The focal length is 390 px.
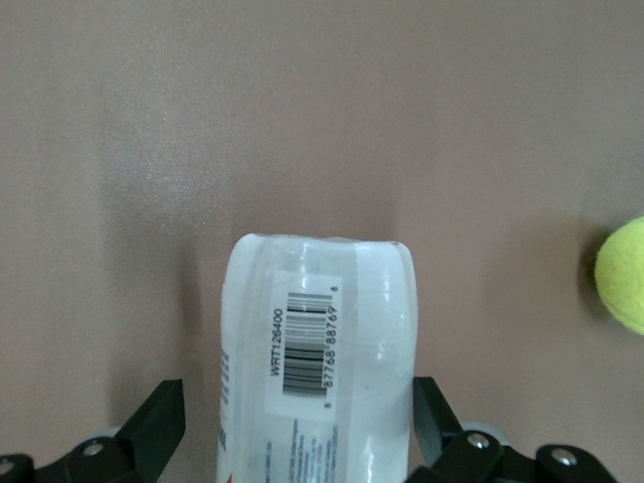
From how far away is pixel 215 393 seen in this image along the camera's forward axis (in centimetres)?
18.1

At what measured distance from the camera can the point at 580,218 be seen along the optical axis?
0.745ft

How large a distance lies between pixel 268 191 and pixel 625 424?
262mm

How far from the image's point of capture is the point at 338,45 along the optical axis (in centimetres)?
18.9

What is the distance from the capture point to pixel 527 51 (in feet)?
0.706

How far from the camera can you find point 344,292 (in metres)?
0.121

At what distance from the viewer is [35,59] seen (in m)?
0.159

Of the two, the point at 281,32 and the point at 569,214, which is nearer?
the point at 281,32

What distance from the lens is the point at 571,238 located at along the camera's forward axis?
0.226m

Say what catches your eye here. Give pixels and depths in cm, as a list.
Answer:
- can (319, 352): 11.9 cm

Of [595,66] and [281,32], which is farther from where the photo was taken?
[595,66]

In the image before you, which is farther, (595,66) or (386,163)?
(595,66)

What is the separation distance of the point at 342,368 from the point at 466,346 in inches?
4.64

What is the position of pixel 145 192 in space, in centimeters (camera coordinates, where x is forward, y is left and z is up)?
(17.1, 7.9, 2.2)

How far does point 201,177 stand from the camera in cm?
17.6

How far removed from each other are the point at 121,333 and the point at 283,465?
0.096 metres

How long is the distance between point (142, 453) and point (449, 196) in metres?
0.175

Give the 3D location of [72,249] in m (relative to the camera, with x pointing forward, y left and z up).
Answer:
(0.164, 0.107, -0.003)
